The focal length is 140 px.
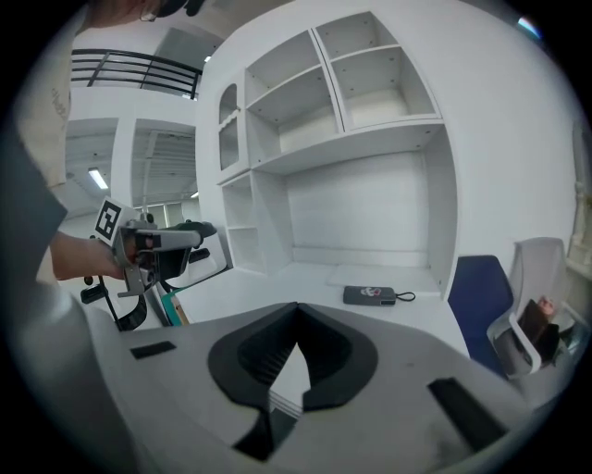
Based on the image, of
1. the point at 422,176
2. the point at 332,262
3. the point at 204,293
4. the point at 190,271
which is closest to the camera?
the point at 422,176

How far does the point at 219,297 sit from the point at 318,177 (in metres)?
0.722

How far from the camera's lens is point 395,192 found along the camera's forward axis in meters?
0.504

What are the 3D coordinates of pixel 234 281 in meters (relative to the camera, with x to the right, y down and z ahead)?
(-0.311, 0.244, 0.641)

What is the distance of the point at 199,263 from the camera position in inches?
34.66

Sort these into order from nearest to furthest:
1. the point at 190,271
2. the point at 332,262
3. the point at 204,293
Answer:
the point at 204,293, the point at 332,262, the point at 190,271

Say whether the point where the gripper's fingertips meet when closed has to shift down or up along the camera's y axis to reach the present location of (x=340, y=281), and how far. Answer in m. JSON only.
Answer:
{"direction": "down", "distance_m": 0.138}

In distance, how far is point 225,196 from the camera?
0.746 metres

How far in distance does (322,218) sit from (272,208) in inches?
10.28

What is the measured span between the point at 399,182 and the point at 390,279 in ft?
1.291

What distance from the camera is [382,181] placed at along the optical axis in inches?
20.65

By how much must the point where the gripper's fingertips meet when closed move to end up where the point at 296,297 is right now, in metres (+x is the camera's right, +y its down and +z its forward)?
(0.006, 0.180, 0.369)

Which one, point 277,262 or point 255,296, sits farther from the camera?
point 277,262

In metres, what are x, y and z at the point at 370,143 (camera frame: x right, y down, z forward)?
(0.256, -0.310, 0.403)

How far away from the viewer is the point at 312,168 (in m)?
0.681

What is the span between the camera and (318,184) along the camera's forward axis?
0.683 metres

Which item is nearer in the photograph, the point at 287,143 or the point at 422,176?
the point at 422,176

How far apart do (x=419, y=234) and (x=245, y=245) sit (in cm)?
94.2

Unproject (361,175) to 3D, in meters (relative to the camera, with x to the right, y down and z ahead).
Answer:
(0.288, -0.259, 0.566)

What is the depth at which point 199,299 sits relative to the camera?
494 millimetres

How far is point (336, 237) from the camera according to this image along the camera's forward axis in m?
0.691

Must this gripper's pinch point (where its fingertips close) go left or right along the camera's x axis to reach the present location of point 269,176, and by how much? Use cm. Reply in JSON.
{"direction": "left", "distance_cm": 13.1}

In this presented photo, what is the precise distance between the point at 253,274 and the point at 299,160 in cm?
59.9

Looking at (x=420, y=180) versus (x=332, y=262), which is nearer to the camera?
(x=420, y=180)

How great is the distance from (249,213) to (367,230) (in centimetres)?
72.1

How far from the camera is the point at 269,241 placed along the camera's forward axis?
0.675 m

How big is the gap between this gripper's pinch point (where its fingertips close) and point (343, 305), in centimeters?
37.2
